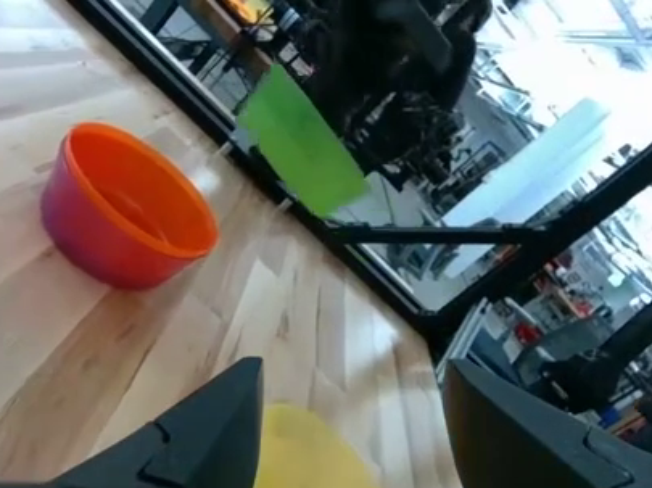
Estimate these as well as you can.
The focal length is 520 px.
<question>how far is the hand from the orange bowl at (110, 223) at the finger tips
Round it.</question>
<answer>0.25m</answer>
